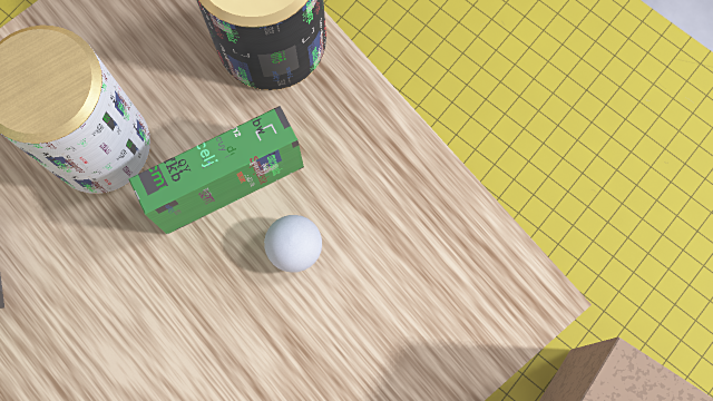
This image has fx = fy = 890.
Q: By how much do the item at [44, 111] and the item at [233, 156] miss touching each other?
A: 0.019 meters
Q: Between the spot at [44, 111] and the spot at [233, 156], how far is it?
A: 0.108 meters
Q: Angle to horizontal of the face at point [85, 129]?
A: 89°
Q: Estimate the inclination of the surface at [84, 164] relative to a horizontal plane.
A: 90°
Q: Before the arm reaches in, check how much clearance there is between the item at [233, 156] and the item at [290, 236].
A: 0.028 meters
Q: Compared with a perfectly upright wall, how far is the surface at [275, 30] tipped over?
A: 0°
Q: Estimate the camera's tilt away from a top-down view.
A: 13°
